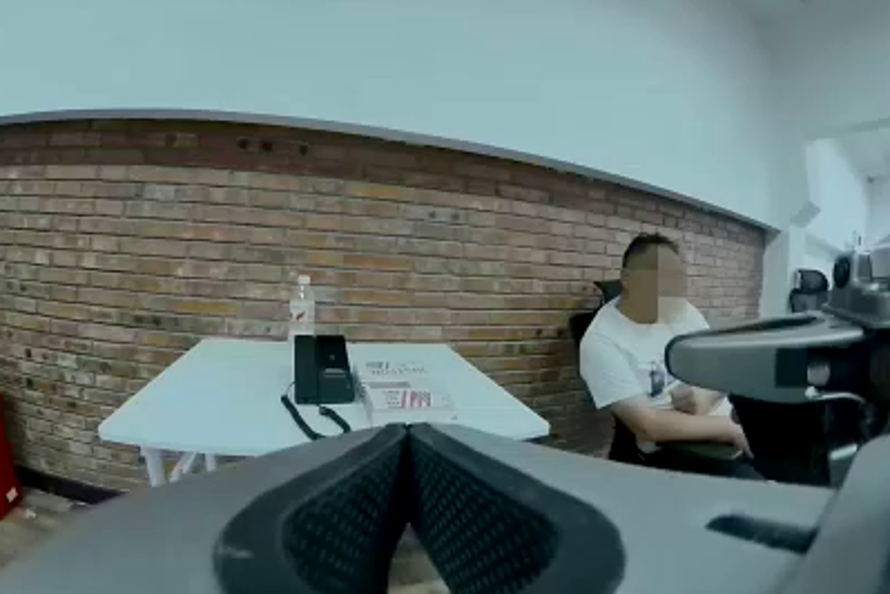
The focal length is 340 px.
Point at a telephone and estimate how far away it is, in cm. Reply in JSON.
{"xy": [322, 371], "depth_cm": 68.7}
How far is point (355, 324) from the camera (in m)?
1.11
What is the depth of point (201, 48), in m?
0.84
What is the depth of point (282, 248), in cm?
105.6
